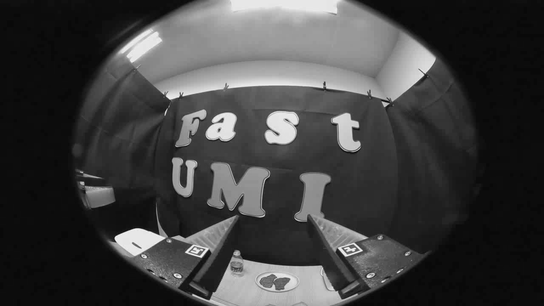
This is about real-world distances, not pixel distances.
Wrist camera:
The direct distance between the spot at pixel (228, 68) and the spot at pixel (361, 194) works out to 75.7 in.
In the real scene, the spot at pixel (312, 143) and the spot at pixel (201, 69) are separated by 75.6 in, point to point.
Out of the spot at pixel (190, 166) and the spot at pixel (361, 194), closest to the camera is the spot at pixel (361, 194).
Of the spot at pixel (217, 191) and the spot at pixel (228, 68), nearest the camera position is the spot at pixel (217, 191).
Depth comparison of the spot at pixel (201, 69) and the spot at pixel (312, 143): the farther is the spot at pixel (201, 69).
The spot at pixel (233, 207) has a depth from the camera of 25.8 in.
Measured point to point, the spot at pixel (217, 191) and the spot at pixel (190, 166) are 10.5 in apart.
